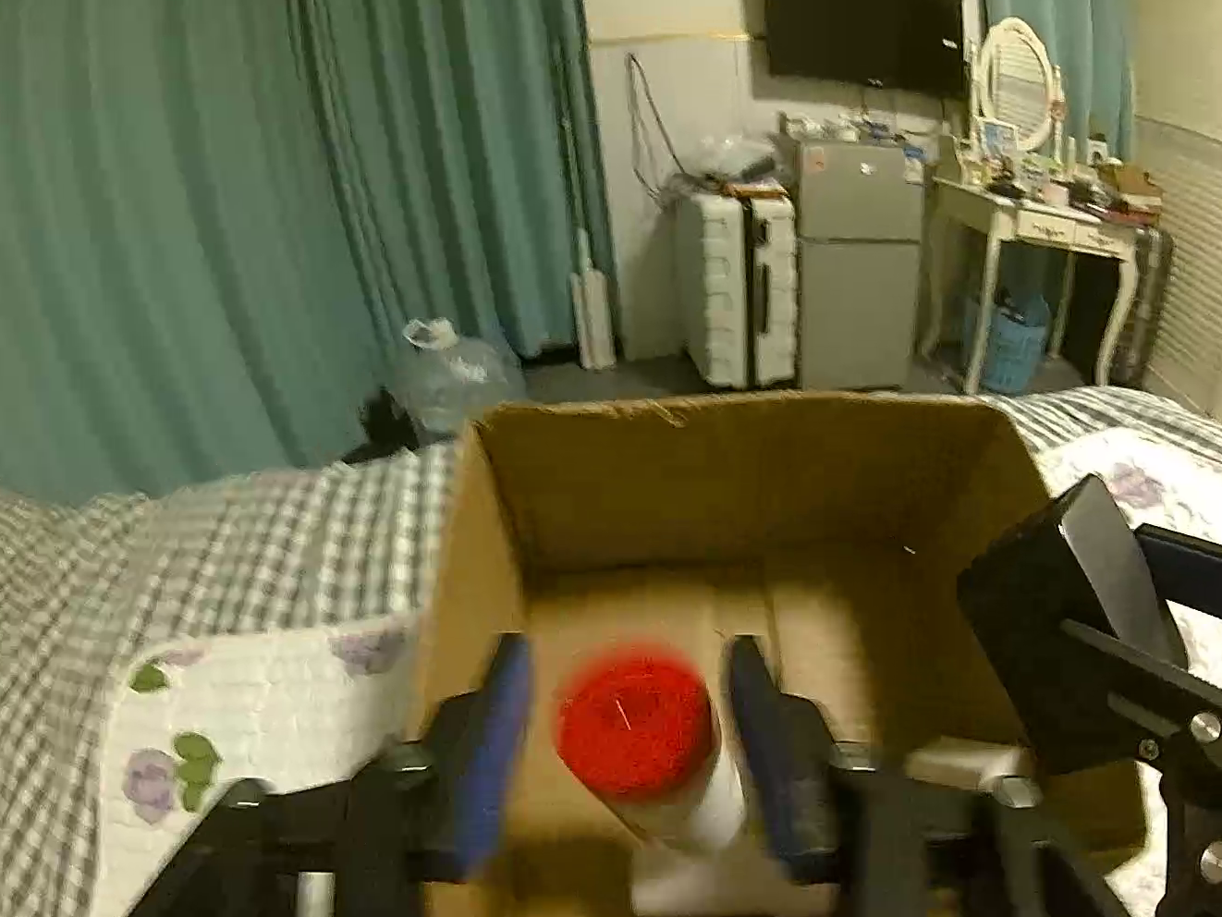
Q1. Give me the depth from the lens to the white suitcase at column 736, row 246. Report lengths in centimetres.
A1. approximately 139.9 centimetres

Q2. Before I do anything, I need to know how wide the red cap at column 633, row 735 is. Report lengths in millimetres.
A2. approximately 30 millimetres

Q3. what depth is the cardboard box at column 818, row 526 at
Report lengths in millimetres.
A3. approximately 257 millimetres

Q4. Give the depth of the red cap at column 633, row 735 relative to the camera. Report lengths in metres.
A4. approximately 0.103 metres

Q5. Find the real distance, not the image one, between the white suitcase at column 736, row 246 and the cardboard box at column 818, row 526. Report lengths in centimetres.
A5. approximately 136.0 centimetres

